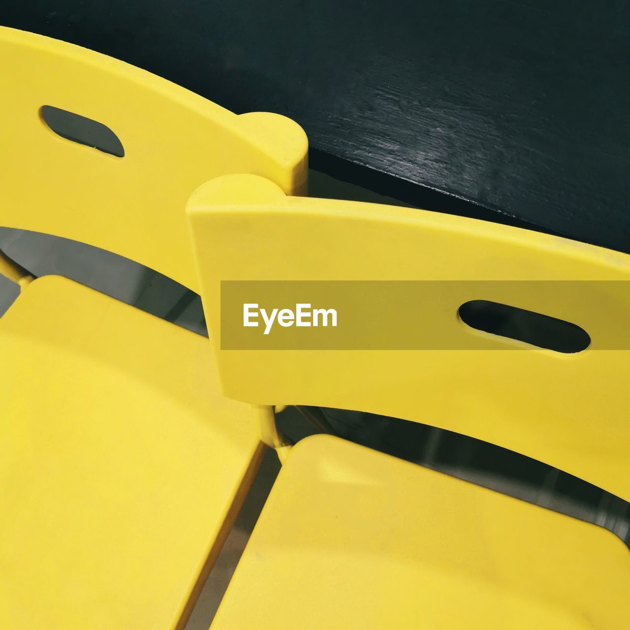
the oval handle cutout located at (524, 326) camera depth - 25.9 inches
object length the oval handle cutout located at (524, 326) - 3.4 inches
